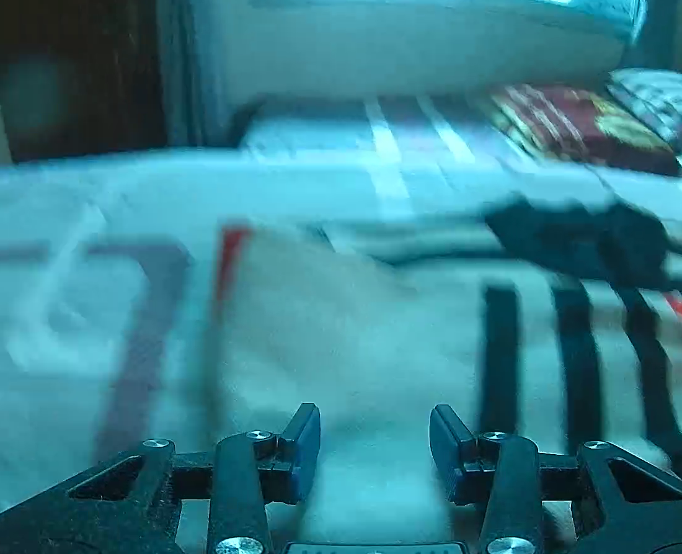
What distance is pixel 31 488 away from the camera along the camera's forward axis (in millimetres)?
143

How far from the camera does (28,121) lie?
163.6 centimetres

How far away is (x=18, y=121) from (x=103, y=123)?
1.510 feet

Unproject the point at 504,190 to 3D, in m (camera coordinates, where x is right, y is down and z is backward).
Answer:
(0.128, -0.070, -0.350)

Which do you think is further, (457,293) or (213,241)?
(213,241)

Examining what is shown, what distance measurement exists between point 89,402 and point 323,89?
1686mm

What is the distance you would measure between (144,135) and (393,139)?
1.05 m

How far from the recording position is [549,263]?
26.6cm

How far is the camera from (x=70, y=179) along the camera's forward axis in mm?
376

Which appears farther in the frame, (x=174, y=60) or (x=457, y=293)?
(x=174, y=60)

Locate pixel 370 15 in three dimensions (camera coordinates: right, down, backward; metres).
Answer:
(0.090, -0.971, -1.540)

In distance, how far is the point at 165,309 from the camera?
9.17 inches

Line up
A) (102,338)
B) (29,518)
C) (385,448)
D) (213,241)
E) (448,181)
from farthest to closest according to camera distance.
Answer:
(448,181), (213,241), (102,338), (385,448), (29,518)

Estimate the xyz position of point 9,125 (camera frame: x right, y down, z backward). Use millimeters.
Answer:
(-1500, -701, -1630)

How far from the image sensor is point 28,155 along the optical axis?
1.72m

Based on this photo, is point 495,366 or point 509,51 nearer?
point 495,366

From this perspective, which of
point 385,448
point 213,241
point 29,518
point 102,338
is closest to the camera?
point 29,518

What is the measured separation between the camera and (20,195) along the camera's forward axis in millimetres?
356

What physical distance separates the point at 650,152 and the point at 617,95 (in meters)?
0.53

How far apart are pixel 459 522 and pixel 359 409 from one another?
59mm

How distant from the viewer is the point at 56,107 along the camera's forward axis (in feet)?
5.31

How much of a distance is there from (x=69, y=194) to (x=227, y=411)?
29.5 cm

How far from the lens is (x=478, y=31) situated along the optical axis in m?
1.58
